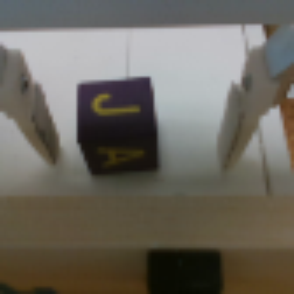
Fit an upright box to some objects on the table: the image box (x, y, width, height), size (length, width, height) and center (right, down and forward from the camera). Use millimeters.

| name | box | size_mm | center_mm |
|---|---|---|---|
| purple letter cube | [77, 77, 81, 98] | [35, 34, 35] | [-14, -9, 183] |

